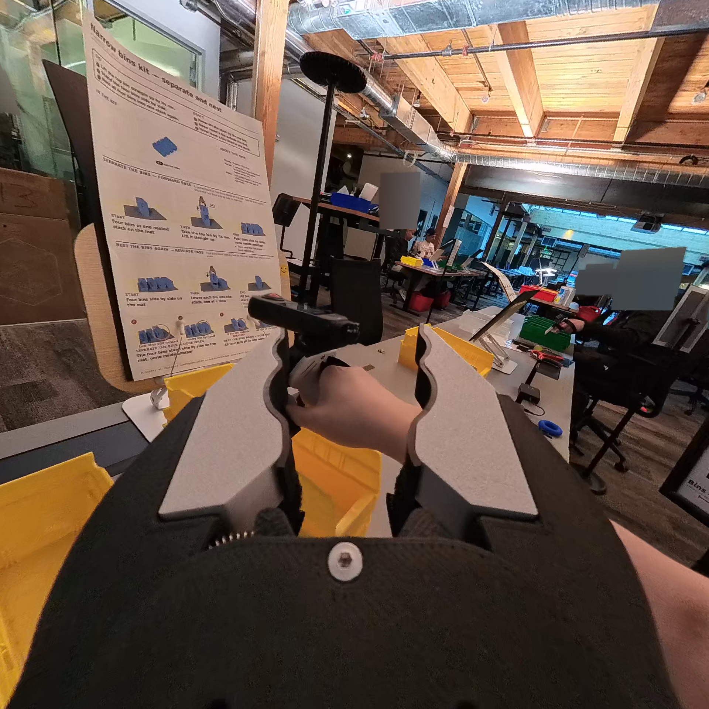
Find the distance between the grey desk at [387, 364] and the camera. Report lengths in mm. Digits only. 1050
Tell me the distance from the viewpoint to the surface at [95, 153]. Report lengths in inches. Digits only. 14.2
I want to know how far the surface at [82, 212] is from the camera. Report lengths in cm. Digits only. 364.0
